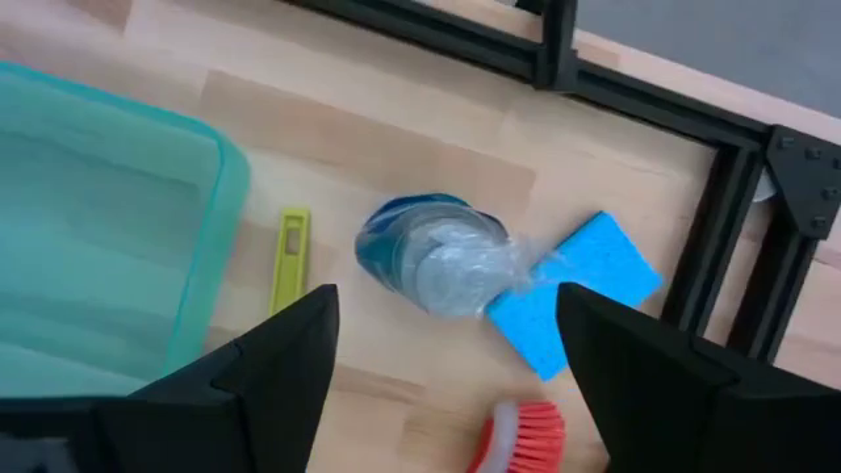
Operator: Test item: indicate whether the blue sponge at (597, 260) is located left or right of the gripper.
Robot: Right.
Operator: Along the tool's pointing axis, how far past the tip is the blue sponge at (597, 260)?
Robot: 16.1 cm.
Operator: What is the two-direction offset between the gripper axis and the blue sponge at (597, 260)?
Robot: 10.6 cm right, 5.9 cm down.
